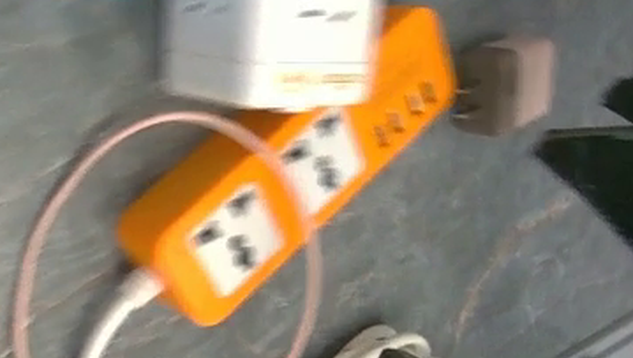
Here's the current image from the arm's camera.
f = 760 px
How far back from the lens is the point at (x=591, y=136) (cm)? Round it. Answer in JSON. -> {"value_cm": 32}
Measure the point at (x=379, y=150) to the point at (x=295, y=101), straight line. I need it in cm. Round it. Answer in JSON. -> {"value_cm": 8}
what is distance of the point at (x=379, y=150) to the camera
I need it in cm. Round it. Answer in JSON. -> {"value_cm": 34}
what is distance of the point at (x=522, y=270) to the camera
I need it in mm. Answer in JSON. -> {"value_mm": 509}
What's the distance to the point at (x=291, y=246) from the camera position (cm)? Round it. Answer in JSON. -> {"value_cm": 31}
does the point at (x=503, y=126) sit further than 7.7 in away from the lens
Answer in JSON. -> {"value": true}
